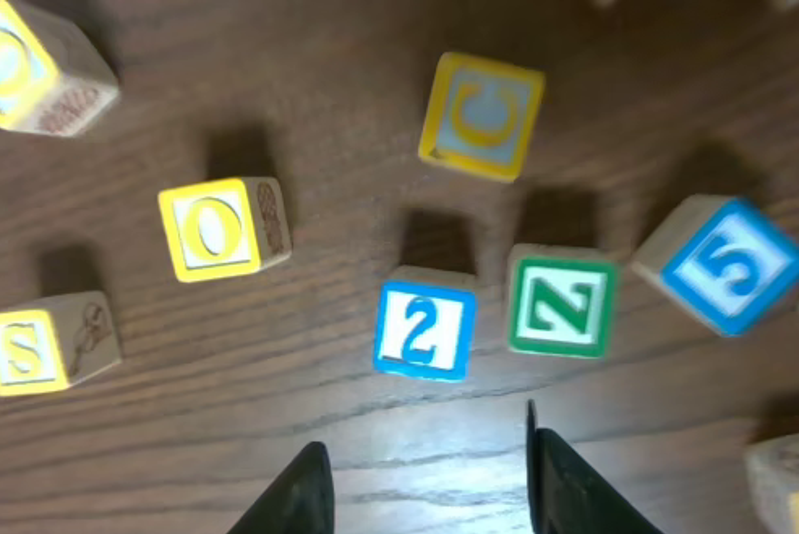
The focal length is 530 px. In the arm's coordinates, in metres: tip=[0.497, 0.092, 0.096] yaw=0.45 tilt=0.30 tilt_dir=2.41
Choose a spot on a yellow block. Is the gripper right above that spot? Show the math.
Yellow block: pixel (18, 341)
Where the gripper would land: (445, 367)
Offset right in the picture ≈ -0.149 m
Offset up in the picture ≈ 0.003 m
Picture right, in the arm's axes = (cos(yaw), sin(yaw)) = (cos(0.45), sin(0.45)) = (0.900, 0.435)
Picture up, in the arm's axes = (-sin(yaw), cos(yaw)) = (-0.435, 0.900)
Move = offset right × picture right + offset up × picture up = -0.149 × (0.900, 0.435) + 0.003 × (-0.435, 0.900) = (-0.135, -0.062) m
Target = tip + move = (0.497, 0.092) + (-0.135, -0.062) = (0.362, 0.030) m
Length of the move = √((-0.135)² + (-0.062)²) = 0.149 m
Lined up (within 0.02 m)? 0.149 ≥ 0.02, so no
